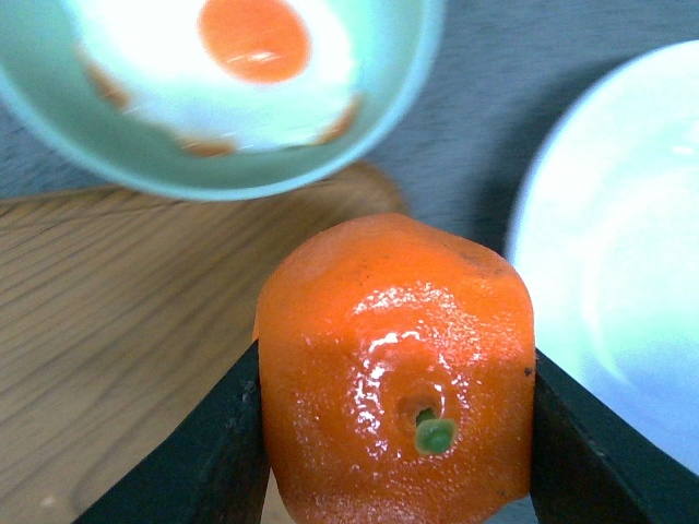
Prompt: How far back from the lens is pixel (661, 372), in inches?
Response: 7.8 inches

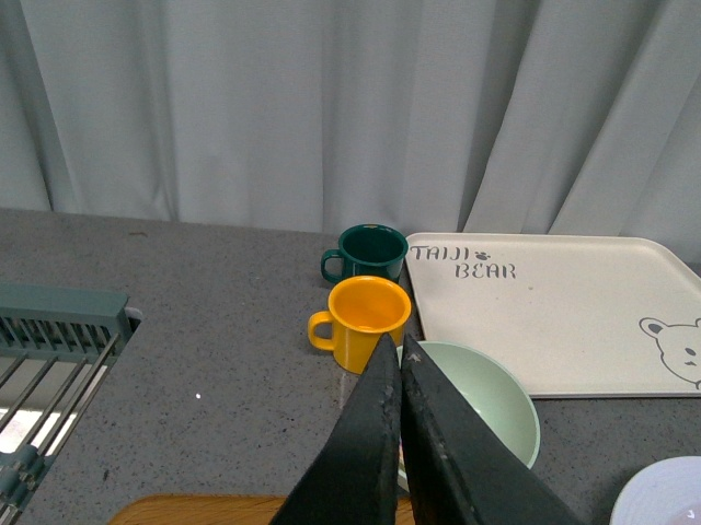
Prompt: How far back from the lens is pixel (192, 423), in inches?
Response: 14.5 inches

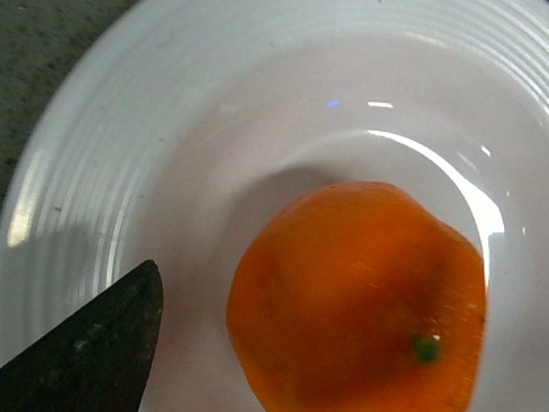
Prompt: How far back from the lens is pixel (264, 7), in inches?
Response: 6.1 inches

